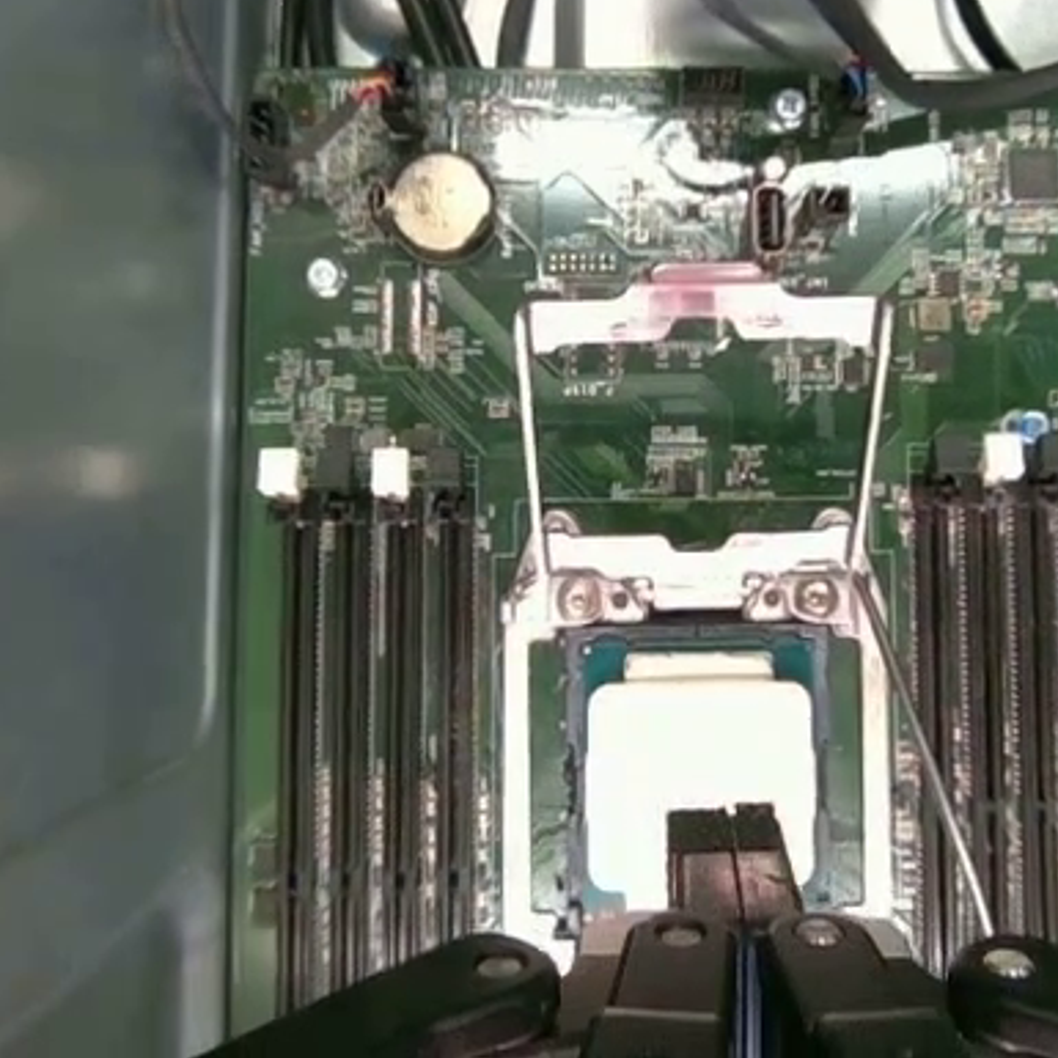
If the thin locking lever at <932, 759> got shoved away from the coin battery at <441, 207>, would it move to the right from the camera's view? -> yes
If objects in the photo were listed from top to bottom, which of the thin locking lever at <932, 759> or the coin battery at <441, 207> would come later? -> the thin locking lever
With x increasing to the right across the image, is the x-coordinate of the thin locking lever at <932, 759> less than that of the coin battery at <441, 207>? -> no
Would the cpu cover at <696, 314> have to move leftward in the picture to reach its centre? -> yes
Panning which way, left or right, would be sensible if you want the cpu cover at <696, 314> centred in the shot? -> right
